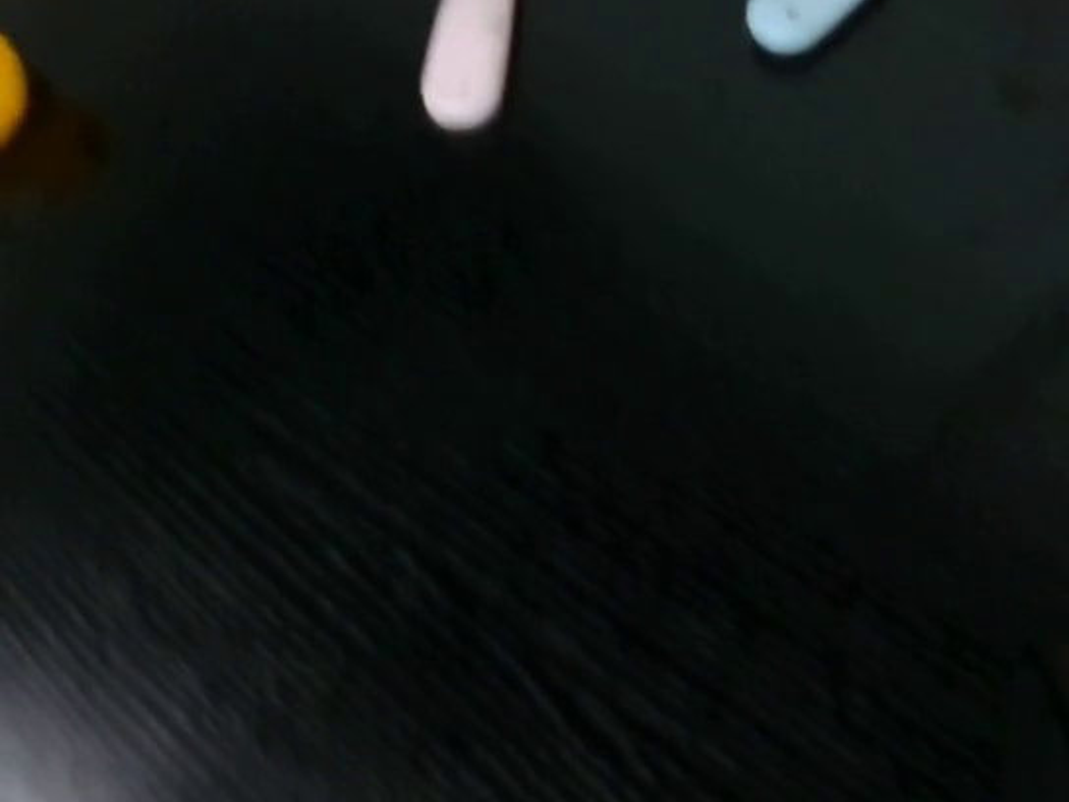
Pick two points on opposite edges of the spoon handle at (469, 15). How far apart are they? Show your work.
Actual span ≈ 2.2 cm
Edge pixels: (439, 11), (514, 22)
Apparent span = √((514 - 439)² + (22 - 11)²) = 76 px
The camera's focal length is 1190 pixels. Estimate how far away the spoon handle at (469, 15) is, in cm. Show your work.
Depth = focal length · actual span / apparent span = 1190 · 2.2 / 76 = 34.4 cm
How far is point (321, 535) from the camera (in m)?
0.293
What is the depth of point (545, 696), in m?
0.274
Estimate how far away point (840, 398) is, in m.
0.286
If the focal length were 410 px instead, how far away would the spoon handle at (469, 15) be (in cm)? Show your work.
Depth = focal length · actual span / apparent span = 410 · 2.2 / 76 = 11.9 cm
